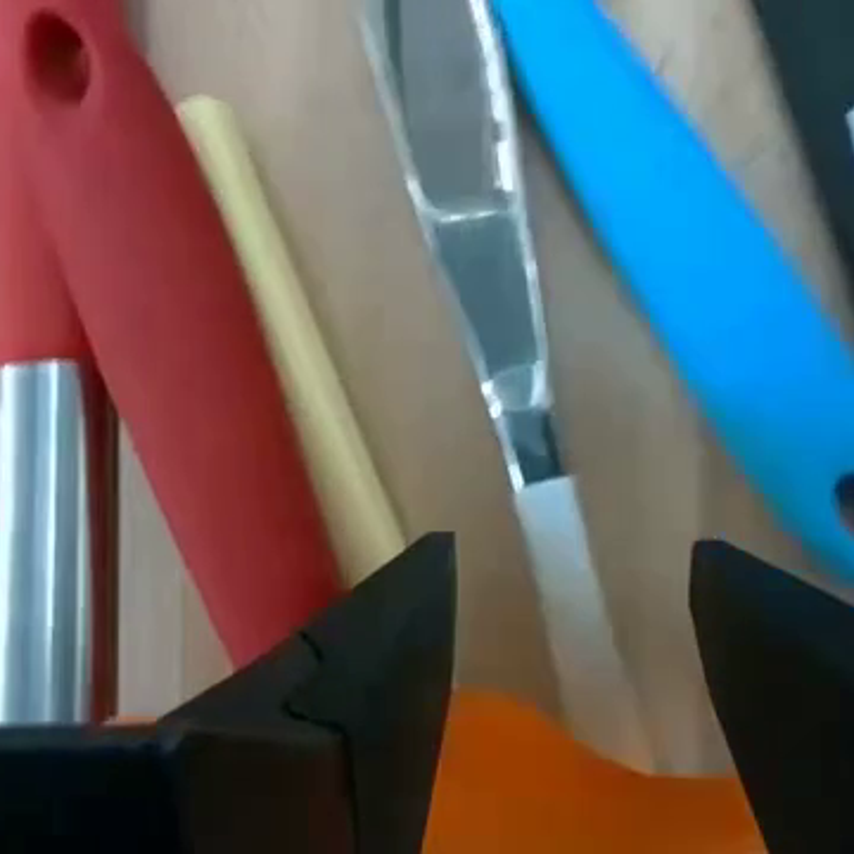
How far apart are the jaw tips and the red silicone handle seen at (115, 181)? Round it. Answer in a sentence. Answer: From the fingertips, the distance to the red silicone handle seen at (115, 181) comes to 3 inches.
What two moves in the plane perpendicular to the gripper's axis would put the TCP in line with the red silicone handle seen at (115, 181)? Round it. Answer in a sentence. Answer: The sideways and vertical offset from the gripper's axis to the red silicone handle seen at (115, 181) is 3 inches to the left and 2 inches up.
